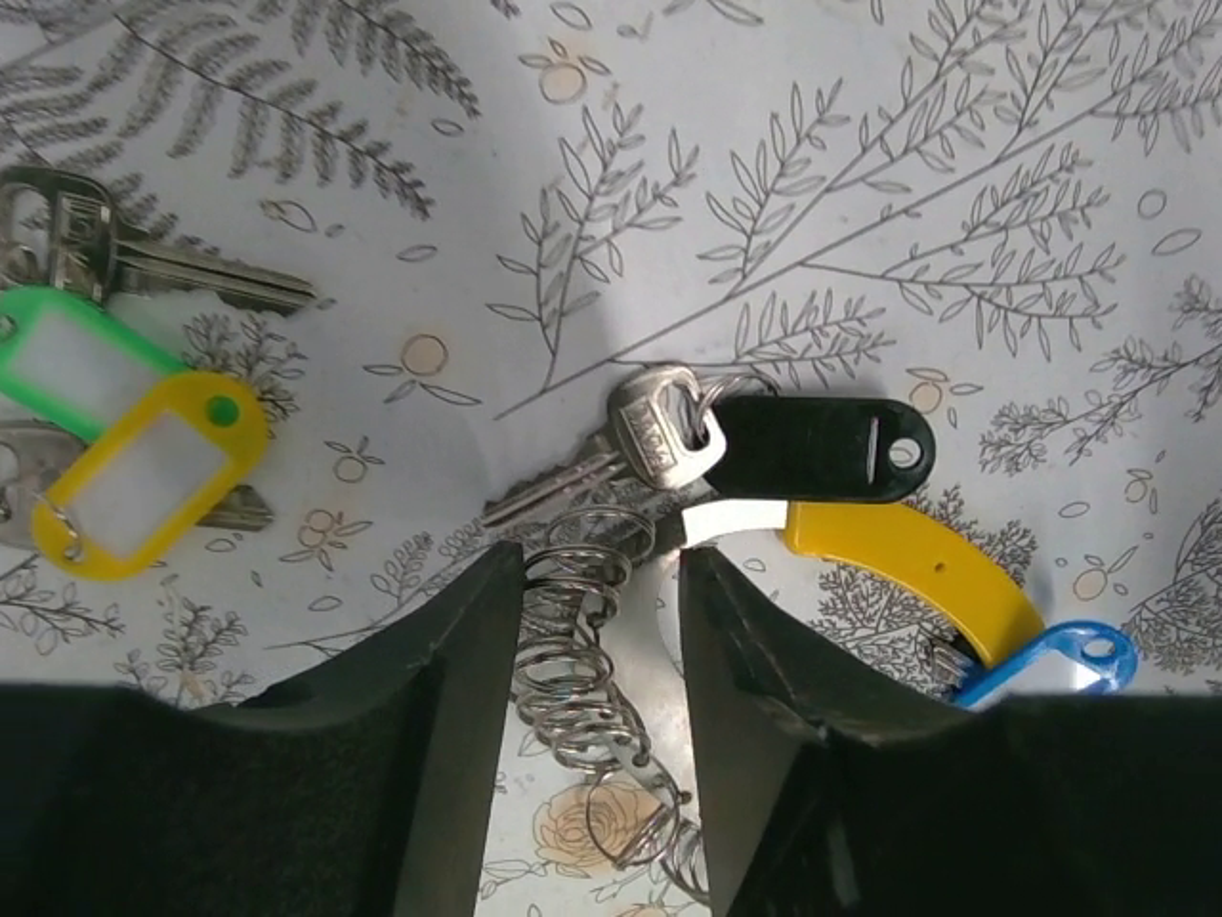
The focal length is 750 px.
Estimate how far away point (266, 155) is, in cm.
12.9
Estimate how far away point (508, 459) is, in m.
0.152
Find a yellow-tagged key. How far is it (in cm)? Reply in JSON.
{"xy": [172, 457], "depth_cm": 13.6}
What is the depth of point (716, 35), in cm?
13.4
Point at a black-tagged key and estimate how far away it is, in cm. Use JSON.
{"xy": [799, 449], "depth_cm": 15.4}
